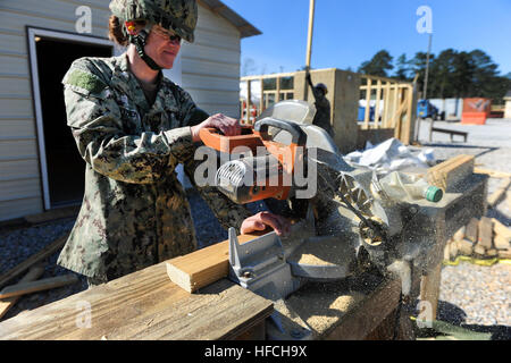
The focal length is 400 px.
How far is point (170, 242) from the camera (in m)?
1.554
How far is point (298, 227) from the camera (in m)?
1.244
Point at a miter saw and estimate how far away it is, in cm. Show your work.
Location: (313, 204)
Endpoints: (202, 132), (409, 272)
Apparent size = sqrt((409 - 202)^2 + (272 - 132)^2) = 250 px
Physical size: about 73.8 cm
Distance = focal length * physical size / apparent size = 400 * 73.8 / 250 = 118.1 cm
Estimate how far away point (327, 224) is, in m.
1.256
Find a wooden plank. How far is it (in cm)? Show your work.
Location: (202, 266)
Endpoints: (172, 280), (257, 236)
Apparent size = sqrt((257 - 172)^2 + (280 - 236)^2) = 96 px
Physical size: about 24.1 cm
Distance = focal length * physical size / apparent size = 400 * 24.1 / 96 = 100.4 cm
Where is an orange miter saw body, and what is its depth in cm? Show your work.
Location: (257, 161)
Endpoints: (218, 169), (303, 151)
Apparent size = sqrt((303 - 218)^2 + (169 - 151)^2) = 87 px
Physical size: about 23.1 cm
Distance = focal length * physical size / apparent size = 400 * 23.1 / 87 = 106.2 cm
